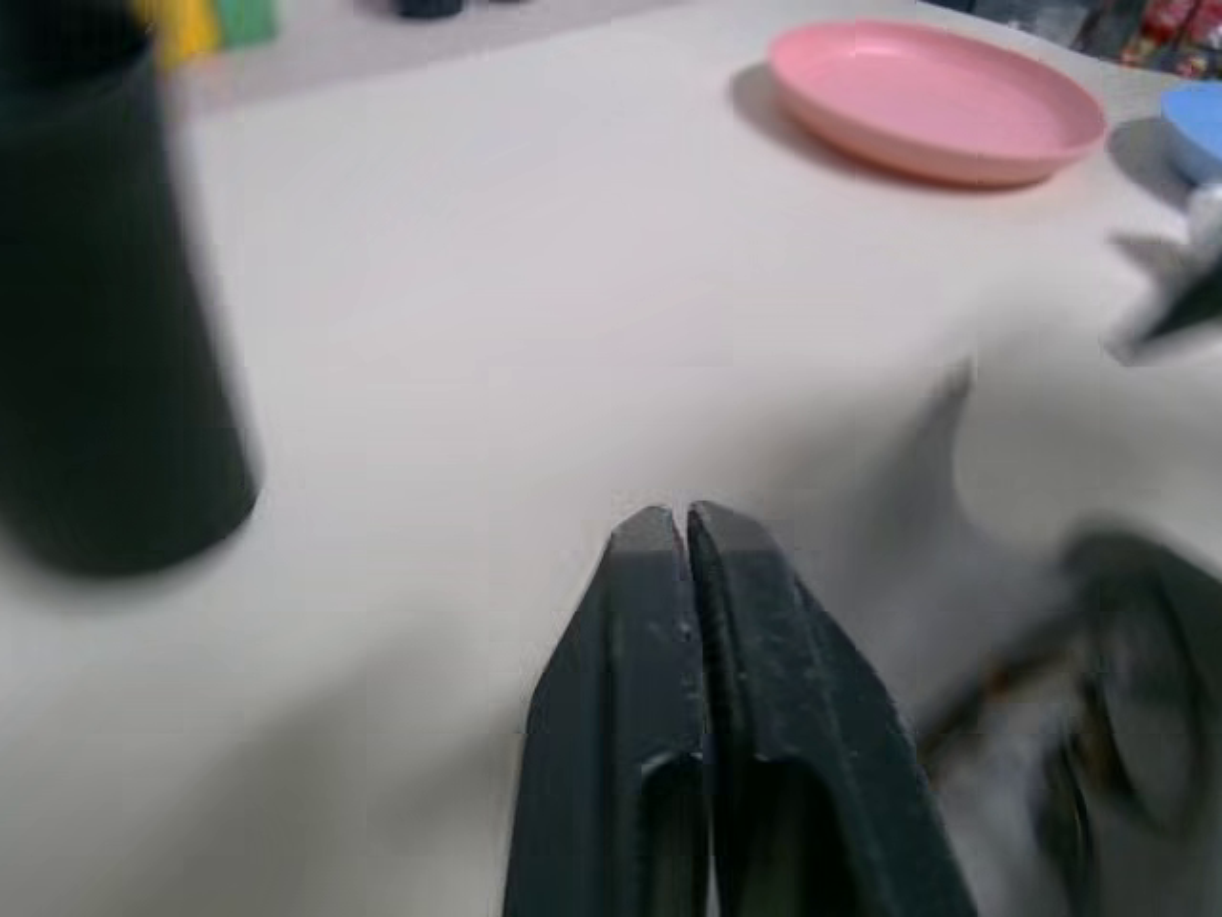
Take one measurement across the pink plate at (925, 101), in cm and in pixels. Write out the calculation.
Real span ≈ 18.3 cm
Opposite edges: (772, 53), (1088, 152)
Apparent span = √((1088 - 772)² + (152 - 53)²) = 331 px
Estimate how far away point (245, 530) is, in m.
0.198
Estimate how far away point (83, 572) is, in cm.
18.3
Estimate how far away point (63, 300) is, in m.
0.133
